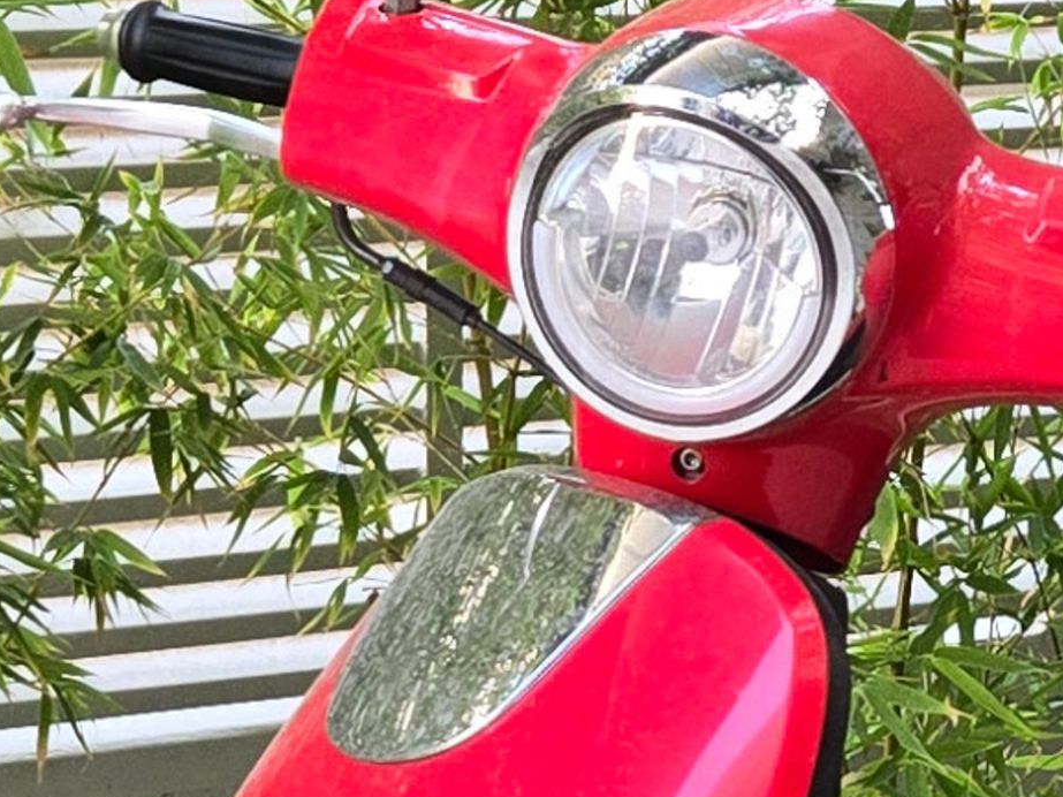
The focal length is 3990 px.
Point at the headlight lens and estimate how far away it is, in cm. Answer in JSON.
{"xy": [684, 273], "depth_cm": 175.3}
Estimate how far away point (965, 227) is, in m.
1.813
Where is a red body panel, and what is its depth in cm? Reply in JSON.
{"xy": [929, 287], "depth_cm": 181.1}
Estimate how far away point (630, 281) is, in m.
1.762
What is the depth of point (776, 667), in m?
1.780
